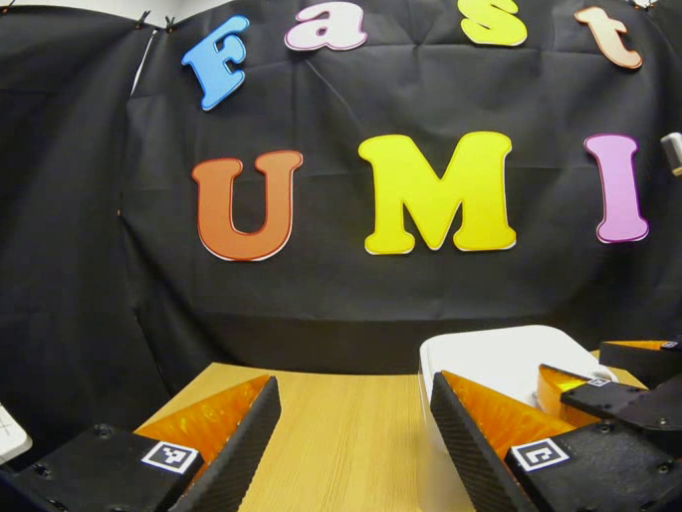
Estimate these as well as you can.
(1) Which is the far one, point (324, 111) or the wooden table located at (344, 450)?
[A] the wooden table located at (344, 450)
[B] point (324, 111)
Solution: B
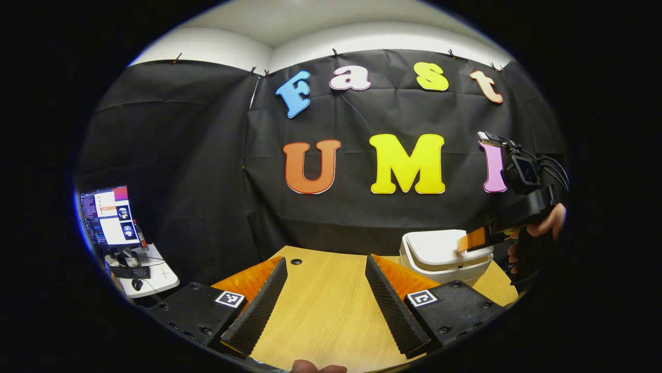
(2) Which is the far one, point (277, 247) or point (349, 303)?
[A] point (349, 303)
[B] point (277, 247)
Solution: B
